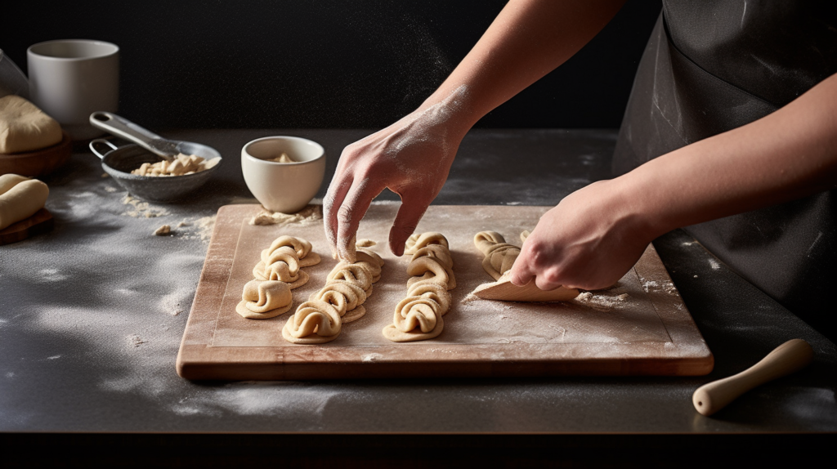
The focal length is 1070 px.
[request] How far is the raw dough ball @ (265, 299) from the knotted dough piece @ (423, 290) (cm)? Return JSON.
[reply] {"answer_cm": 14.3}
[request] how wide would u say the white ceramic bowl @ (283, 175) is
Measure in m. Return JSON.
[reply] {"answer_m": 0.086}
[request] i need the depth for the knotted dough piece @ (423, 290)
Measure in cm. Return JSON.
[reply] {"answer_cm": 96.3}
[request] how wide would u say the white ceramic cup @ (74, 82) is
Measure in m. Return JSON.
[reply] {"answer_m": 0.114}
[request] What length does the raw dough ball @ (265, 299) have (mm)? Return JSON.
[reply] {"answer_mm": 49}
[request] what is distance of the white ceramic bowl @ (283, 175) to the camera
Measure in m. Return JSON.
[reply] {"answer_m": 1.110}
